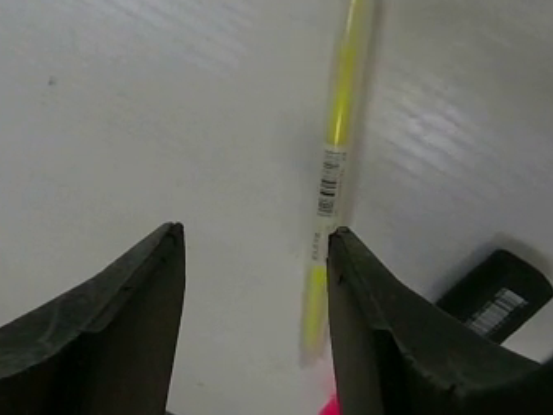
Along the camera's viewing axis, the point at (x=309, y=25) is 0.181 m out.
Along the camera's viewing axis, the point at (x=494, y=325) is 0.214 m out.
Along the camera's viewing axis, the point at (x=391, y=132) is 0.195 m out.
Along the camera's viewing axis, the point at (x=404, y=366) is 0.071 m out.
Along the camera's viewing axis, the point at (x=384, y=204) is 0.210 m out.
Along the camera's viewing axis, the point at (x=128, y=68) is 0.201 m out.
